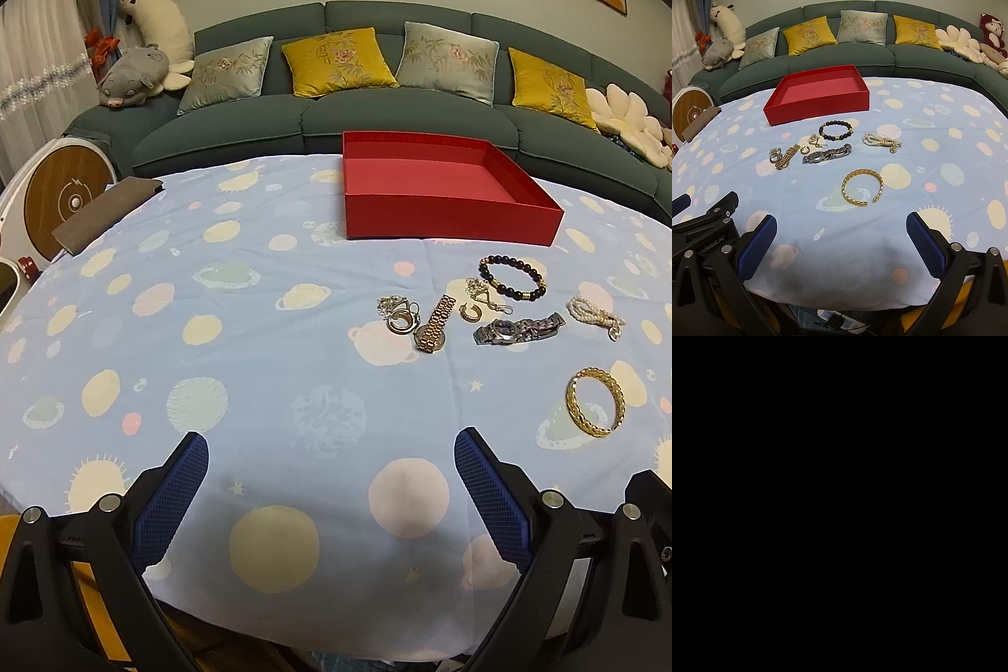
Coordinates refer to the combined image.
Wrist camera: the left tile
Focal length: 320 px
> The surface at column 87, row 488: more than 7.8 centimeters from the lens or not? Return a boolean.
true
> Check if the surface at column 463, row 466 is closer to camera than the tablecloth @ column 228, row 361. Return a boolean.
true
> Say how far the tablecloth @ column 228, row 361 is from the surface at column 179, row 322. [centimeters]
7.2 centimeters
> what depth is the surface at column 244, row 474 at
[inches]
6.8 inches
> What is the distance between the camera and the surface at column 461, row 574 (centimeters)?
12.7 centimeters
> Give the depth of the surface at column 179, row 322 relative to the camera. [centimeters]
25.7 centimeters
